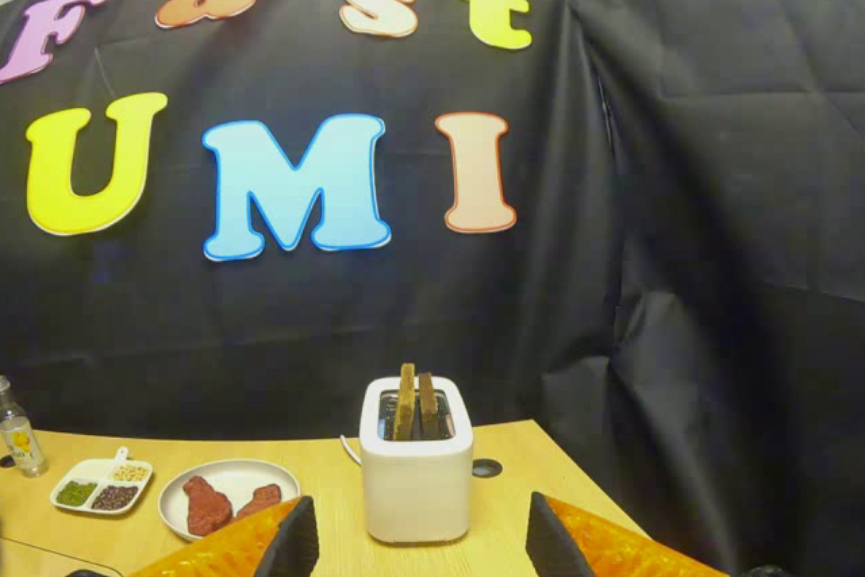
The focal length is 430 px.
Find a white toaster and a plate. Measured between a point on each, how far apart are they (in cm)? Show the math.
White toaster: pixel (414, 468), depth ≈ 41.2 cm
Plate: pixel (234, 474), depth ≈ 57.3 cm
Gap across the image ≈ 28.9 cm
Depth gap = 57.3 - 41.2 = 16.1 cm
Straight-line distance = sqrt(gap across the image^2 + depth gap^2) = sqrt(28.9^2 + 16.1^2) = 33.1 cm
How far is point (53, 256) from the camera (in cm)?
63.2
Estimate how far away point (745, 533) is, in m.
0.54
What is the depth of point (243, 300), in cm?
79.4
